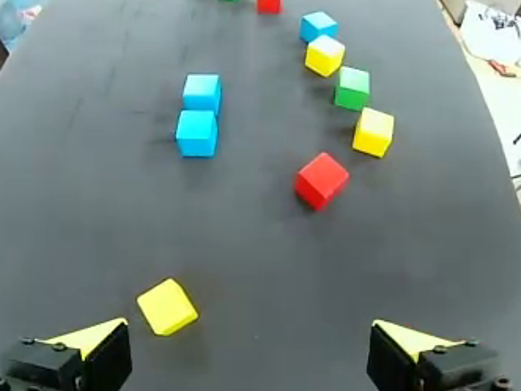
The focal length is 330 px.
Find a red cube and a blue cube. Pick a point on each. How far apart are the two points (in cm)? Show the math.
Red cube: at (321, 177), depth ≈ 25.9 cm
Blue cube: at (195, 125), depth ≈ 28.1 cm
Difference across the image ≈ 11.4 cm
Depth difference = 28.1 − 25.9 = 2.2 cm
Straight-line distance = √(difference across the image² + depth difference²) = √(11.4² + 2.2²) = 11.6 cm
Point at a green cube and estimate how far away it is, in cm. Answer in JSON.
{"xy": [353, 82], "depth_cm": 29.8}
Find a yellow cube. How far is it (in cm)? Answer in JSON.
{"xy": [167, 308], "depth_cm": 22.1}
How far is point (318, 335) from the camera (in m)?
0.237
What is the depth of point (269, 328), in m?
0.241
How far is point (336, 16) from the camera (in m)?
0.387
